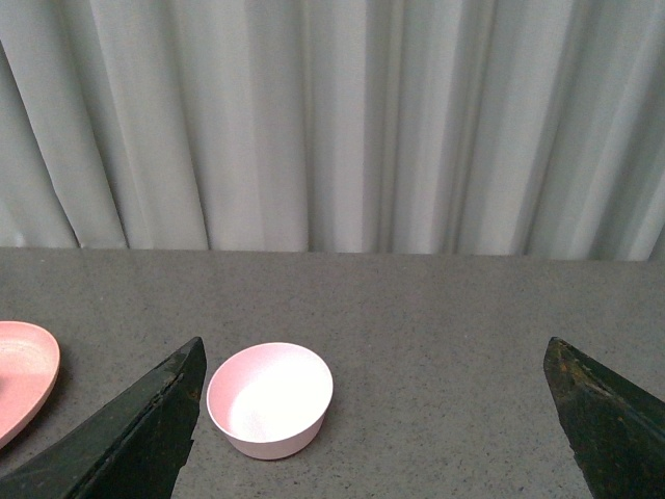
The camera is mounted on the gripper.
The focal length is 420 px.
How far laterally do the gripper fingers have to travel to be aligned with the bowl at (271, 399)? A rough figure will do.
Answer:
7 cm left.
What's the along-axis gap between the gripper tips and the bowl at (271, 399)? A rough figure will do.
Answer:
About 23 cm.
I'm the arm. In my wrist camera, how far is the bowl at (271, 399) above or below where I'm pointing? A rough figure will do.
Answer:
29 cm down.
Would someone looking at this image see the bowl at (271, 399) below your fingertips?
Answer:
Yes.
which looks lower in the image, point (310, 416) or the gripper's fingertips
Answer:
Point (310, 416).
